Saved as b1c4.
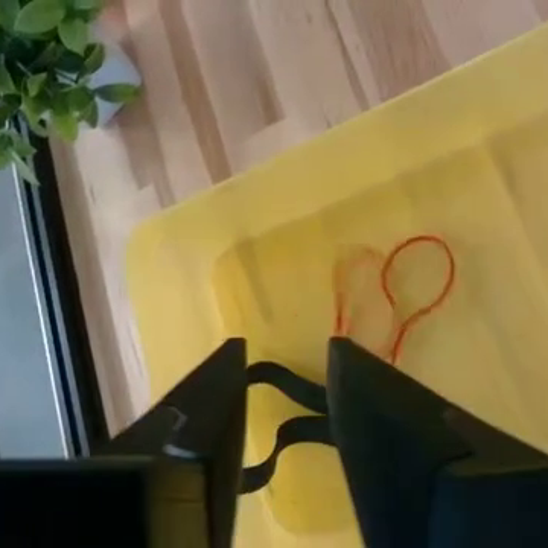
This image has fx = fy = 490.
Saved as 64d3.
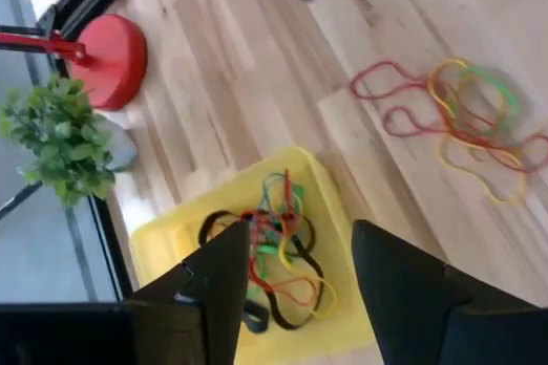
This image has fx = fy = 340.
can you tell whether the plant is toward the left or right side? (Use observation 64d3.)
Left.

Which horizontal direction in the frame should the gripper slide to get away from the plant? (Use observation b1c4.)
Right.

